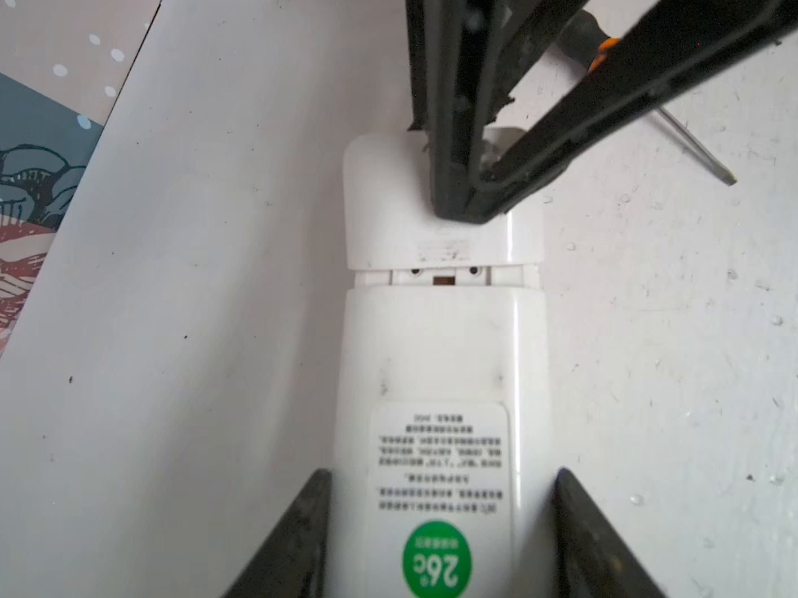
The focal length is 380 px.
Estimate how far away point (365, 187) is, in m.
0.10
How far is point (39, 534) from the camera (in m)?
0.21
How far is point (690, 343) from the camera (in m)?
0.15
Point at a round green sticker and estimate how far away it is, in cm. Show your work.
Position in the image: (436, 548)
Opposite edges: (402, 563), (471, 563)
Size in the image = 471 - 402 = 69 px
Actual size ≈ 1.4 cm
Distance = focal length * actual size / size in the image = 380 * 1.4 / 69 = 7.7 cm
